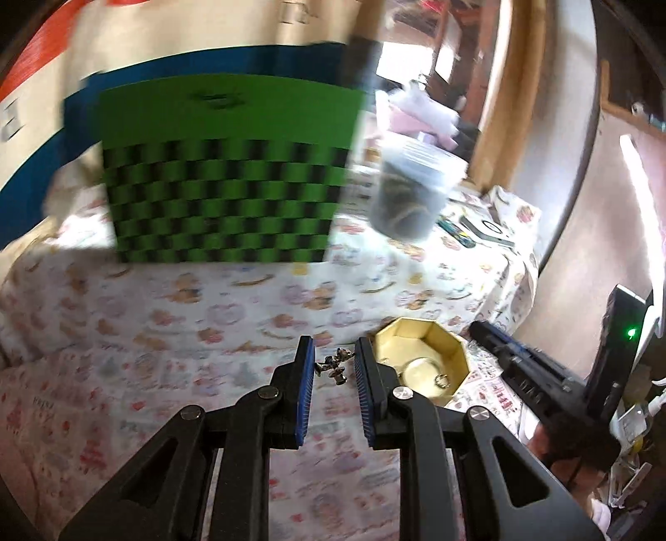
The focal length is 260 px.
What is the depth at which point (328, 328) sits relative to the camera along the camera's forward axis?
11.33 inches

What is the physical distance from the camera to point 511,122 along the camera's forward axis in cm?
31.7

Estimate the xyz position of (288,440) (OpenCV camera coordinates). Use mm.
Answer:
(-12, 47, 62)

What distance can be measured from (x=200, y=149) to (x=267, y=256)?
91 mm

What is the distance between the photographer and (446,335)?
0.306 metres

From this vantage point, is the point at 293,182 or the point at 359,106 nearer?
the point at 359,106

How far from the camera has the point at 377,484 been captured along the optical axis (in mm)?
177

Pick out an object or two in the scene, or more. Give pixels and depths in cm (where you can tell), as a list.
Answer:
- green checkered box (224, 175): 13.4 cm
- gold octagonal box (421, 357): 30.7 cm
- patterned cloth (104, 374)

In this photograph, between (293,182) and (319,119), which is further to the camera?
(293,182)

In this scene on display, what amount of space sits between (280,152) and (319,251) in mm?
81

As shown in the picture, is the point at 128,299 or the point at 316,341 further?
the point at 316,341

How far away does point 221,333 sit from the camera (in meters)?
0.251

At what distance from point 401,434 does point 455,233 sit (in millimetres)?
298

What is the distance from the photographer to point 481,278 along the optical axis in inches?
11.81

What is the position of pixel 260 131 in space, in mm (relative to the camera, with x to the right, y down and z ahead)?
(-40, -82, 122)

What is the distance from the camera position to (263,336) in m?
0.273

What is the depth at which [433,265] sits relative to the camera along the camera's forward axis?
0.852 feet

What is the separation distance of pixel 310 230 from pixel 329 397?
0.177 m
